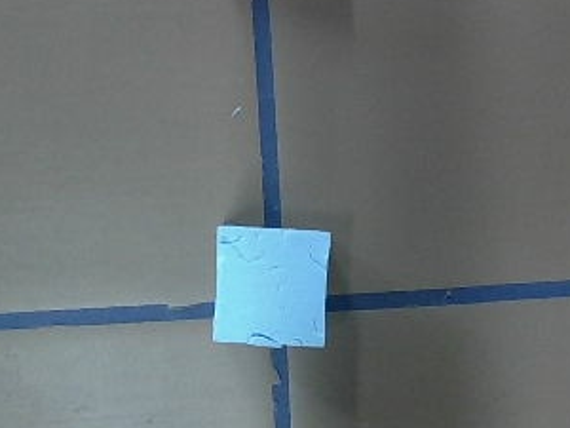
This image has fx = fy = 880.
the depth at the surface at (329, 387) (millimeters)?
About 515mm.
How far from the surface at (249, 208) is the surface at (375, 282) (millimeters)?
About 85mm.
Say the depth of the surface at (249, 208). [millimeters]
About 514mm.
